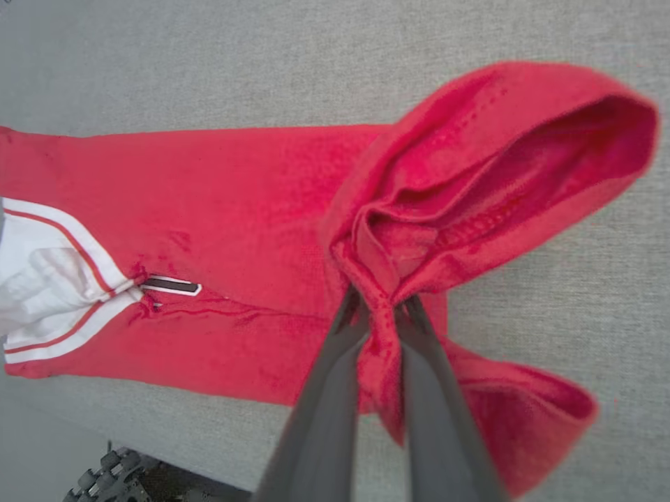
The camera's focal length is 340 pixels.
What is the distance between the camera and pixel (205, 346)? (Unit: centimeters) 20.5 cm, roughly.
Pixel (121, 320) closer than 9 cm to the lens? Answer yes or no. No.
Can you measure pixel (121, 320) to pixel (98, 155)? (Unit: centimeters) Looks like 11.6 cm.
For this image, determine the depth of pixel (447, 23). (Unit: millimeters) 167 mm, roughly.
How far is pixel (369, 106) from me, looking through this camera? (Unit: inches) Estimated at 7.0 in.
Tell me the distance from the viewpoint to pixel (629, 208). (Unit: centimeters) I'd say 12.4 cm.
